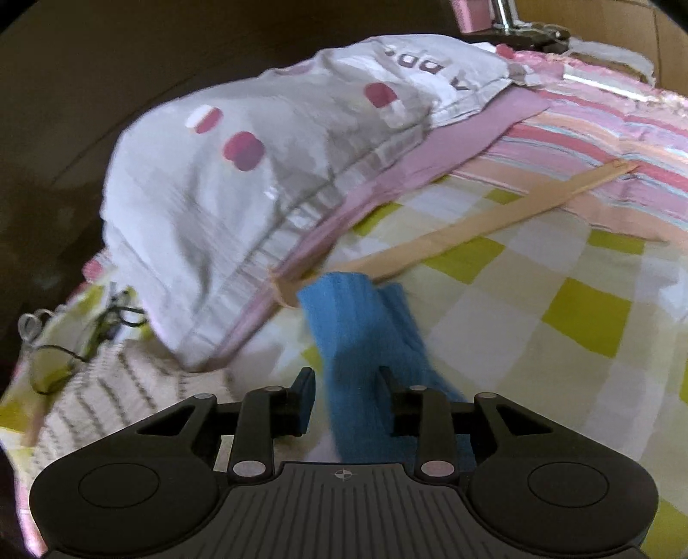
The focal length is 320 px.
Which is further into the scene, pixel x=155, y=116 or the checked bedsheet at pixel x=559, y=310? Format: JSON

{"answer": "pixel x=155, y=116"}

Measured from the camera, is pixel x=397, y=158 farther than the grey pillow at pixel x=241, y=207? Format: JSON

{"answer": true}

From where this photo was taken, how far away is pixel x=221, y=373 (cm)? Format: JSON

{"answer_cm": 19.1}

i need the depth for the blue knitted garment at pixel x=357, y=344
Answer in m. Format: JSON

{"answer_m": 0.170}

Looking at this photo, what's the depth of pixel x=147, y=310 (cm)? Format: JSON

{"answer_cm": 24.5}

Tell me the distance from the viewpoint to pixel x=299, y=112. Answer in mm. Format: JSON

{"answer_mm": 254}

